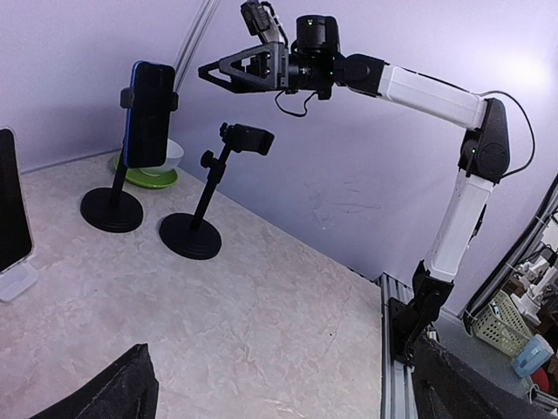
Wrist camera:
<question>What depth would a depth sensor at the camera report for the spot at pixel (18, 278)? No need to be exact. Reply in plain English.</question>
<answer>Looks like 26 cm.</answer>
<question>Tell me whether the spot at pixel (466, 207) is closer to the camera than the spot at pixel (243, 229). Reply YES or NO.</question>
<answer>YES</answer>
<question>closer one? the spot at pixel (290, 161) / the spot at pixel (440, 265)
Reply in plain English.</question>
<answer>The spot at pixel (440, 265) is nearer.</answer>
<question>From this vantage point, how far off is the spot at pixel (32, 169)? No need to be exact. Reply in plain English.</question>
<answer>It's about 46 cm away.</answer>
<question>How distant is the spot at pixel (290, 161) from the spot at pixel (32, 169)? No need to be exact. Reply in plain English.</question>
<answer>About 59 cm apart.</answer>
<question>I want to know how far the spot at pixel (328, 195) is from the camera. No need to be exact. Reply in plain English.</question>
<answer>Its depth is about 76 cm.</answer>
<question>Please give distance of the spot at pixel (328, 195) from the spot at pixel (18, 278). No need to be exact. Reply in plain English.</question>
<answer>I get 66 cm.</answer>
